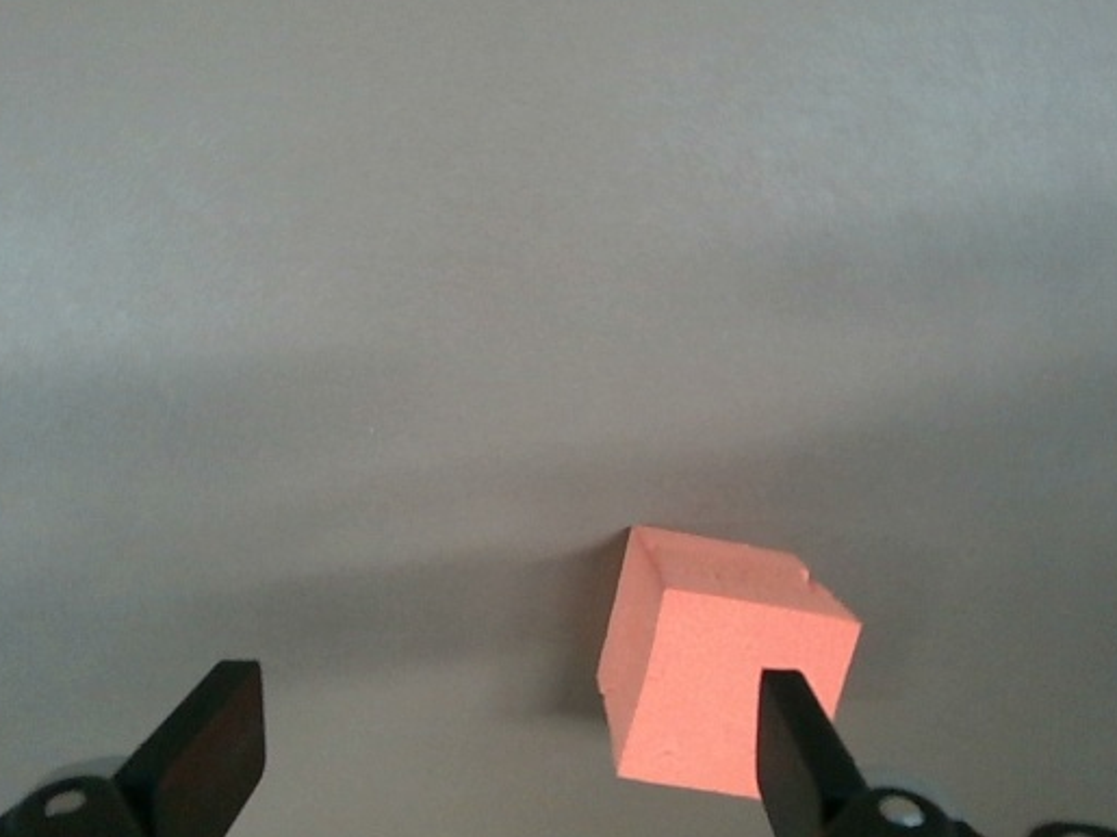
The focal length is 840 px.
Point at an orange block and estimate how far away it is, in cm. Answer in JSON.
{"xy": [710, 614], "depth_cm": 23.6}
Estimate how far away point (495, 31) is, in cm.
26.6
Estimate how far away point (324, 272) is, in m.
0.277
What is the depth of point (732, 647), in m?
0.237
